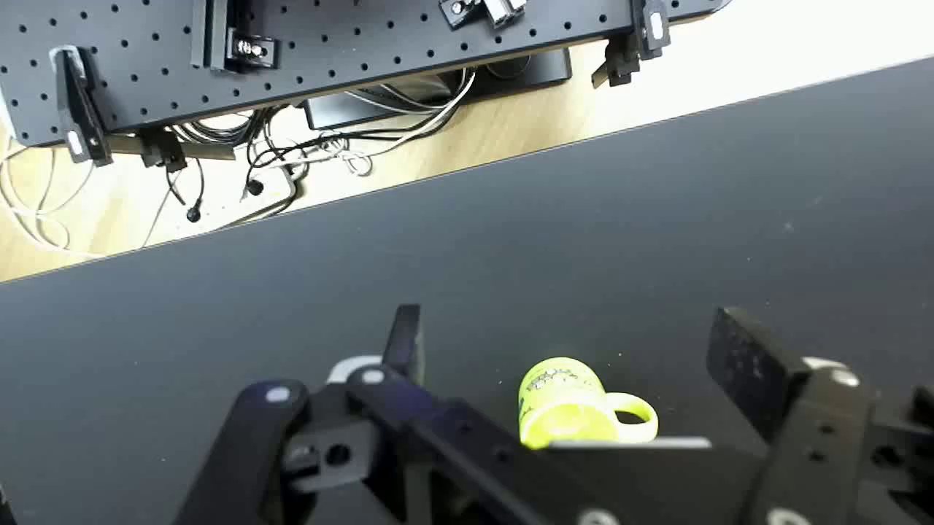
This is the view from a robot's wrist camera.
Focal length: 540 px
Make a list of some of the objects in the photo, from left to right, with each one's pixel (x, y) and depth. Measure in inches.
- black perforated metal board: [140, 53]; 19.1 in
- white power strip: [279, 187]; 50.5 in
- yellow mug: [561, 399]; 17.3 in

